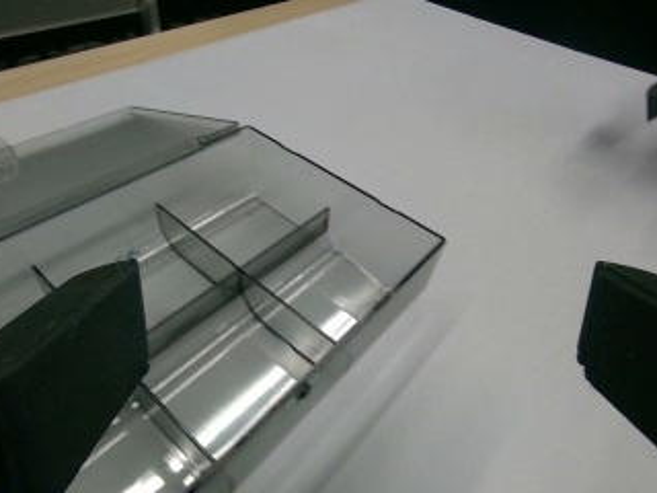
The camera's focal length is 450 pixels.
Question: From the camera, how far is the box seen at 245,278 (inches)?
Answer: The camera is 7.4 in from the box seen at 245,278.

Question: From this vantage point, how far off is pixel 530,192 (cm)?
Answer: The depth is 30.6 cm.

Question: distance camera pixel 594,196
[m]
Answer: Around 0.310 m.

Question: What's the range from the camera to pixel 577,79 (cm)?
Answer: It's 45.2 cm away.

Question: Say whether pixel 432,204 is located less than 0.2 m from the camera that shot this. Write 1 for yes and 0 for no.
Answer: 0

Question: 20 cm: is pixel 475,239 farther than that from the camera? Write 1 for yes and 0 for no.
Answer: 1

